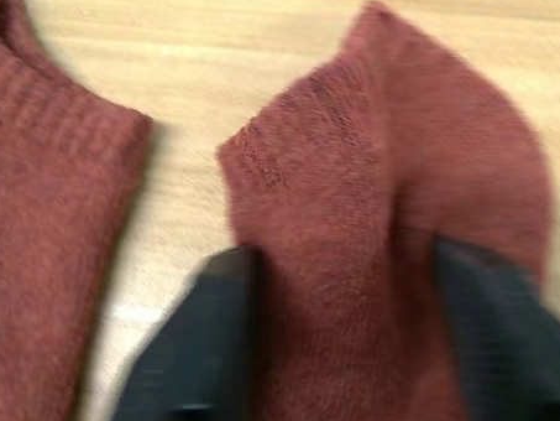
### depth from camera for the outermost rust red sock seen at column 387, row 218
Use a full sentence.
Along the camera's viewing axis, the outermost rust red sock seen at column 387, row 218 is 0.100 m out.

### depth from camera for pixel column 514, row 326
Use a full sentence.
Along the camera's viewing axis, pixel column 514, row 326 is 0.067 m out.

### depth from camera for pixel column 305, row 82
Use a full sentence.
Along the camera's viewing axis, pixel column 305, row 82 is 0.100 m out.

